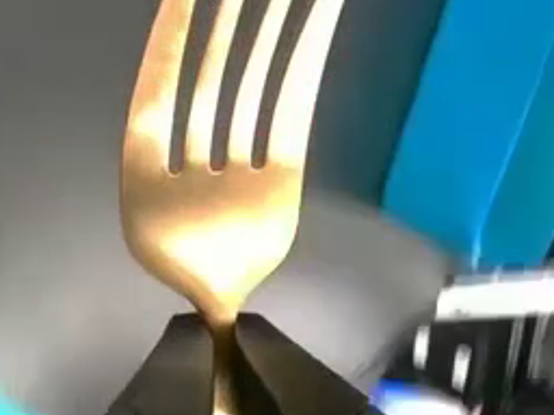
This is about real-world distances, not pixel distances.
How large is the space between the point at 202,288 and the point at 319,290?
33.2 centimetres

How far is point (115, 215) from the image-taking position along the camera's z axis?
280mm

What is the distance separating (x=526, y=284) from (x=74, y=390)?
0.398 meters

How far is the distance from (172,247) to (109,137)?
0.576 feet

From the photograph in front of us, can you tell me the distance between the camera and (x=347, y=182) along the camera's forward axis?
409 mm

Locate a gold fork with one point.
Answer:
(252, 63)

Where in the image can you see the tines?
[273,11]

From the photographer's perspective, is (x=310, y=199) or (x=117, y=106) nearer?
(x=117, y=106)

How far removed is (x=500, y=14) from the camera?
40.0cm

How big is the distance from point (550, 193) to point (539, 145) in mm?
33

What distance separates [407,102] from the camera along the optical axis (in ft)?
1.407

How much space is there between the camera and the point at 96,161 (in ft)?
0.865

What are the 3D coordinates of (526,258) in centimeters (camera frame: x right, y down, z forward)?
(15.7, 3.3, 48.6)

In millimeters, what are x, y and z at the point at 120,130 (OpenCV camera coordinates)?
(-61, -30, 267)

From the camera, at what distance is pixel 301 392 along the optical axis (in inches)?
3.08

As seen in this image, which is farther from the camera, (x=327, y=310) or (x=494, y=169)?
(x=327, y=310)

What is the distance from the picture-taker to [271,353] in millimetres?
90

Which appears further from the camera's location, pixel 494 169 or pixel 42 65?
pixel 494 169

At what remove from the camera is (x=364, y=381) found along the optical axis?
0.520 meters
